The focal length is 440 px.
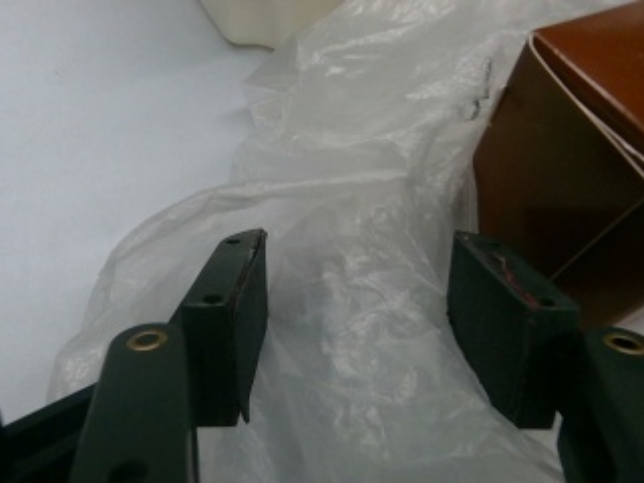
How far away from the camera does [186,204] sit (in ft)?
0.381

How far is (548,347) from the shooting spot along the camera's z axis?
2.65 inches

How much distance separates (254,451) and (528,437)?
2.02 inches

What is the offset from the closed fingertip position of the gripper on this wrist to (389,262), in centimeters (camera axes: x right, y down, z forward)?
(0.7, -0.3, -1.4)

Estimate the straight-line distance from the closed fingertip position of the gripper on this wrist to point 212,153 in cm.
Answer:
5.7

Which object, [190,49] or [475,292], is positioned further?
[190,49]

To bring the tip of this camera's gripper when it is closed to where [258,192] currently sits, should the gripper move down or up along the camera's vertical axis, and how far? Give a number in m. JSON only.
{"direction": "up", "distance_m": 0.020}

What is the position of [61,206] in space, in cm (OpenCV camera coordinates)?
(-7.3, -1.0, 12.1)

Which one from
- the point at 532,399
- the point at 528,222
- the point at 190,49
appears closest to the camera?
the point at 532,399

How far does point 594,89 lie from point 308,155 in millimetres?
69

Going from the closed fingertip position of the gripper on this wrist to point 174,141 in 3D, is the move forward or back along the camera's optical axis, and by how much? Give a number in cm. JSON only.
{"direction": "forward", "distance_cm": 2.1}

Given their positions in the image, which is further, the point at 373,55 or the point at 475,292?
the point at 373,55

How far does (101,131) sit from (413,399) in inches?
4.73

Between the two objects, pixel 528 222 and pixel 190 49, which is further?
pixel 190 49

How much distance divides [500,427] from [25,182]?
13.7cm

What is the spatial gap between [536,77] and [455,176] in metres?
0.033

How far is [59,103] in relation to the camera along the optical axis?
142 millimetres

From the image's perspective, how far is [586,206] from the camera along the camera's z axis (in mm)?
79

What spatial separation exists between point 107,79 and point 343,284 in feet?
0.374

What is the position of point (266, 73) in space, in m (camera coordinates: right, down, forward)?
(-0.019, -0.058, 0.150)

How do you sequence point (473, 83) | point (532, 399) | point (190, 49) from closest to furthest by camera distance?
1. point (532, 399)
2. point (473, 83)
3. point (190, 49)

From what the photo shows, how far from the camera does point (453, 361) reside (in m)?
0.087

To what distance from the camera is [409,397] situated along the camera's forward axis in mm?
85

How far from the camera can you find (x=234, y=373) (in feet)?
0.224

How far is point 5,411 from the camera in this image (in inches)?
3.67

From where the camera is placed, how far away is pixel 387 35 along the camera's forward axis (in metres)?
0.134

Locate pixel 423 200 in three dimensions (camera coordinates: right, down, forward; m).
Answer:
(0.025, -0.010, 0.109)
